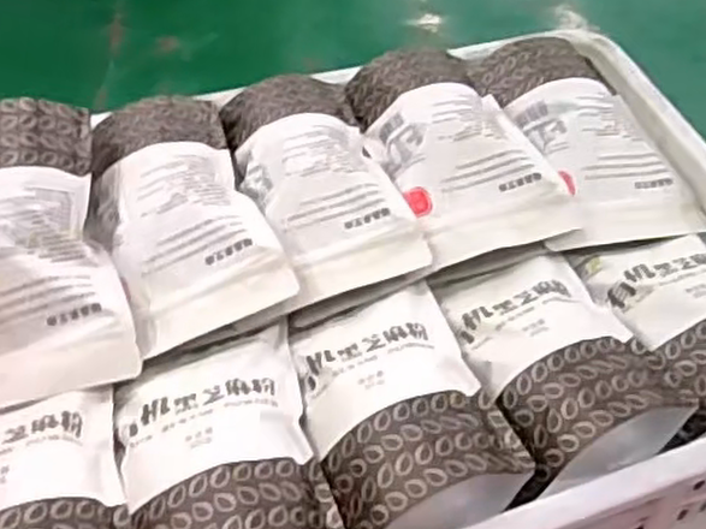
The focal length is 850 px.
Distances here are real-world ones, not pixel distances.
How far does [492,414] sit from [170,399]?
0.611ft

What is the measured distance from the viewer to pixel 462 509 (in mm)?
463

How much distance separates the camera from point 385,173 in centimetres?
61.7

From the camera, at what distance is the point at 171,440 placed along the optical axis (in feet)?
1.588

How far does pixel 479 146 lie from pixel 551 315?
156 millimetres

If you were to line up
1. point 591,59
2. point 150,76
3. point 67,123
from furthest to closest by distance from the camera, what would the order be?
point 150,76, point 591,59, point 67,123

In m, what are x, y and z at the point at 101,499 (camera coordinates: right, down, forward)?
(-0.128, 0.122, 0.467)

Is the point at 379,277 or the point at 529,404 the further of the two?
the point at 379,277

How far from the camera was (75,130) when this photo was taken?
23.61 inches

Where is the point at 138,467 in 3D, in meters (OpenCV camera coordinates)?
(-0.114, 0.109, 0.483)

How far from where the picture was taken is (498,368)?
0.506 metres

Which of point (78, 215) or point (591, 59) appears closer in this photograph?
point (78, 215)

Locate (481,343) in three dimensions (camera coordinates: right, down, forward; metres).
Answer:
(0.081, 0.049, 0.526)

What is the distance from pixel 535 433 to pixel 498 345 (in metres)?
0.066

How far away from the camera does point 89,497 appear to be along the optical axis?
18.22 inches

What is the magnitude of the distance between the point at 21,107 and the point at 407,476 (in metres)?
0.367

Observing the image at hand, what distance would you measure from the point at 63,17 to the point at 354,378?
200.3 centimetres

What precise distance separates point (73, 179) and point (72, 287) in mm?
80

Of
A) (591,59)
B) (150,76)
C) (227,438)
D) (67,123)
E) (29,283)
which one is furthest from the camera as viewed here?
(150,76)

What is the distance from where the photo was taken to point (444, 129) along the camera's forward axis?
622 mm

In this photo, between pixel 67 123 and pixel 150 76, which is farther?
pixel 150 76

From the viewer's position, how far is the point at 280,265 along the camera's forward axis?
0.548 metres

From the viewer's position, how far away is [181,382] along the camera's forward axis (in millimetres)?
522
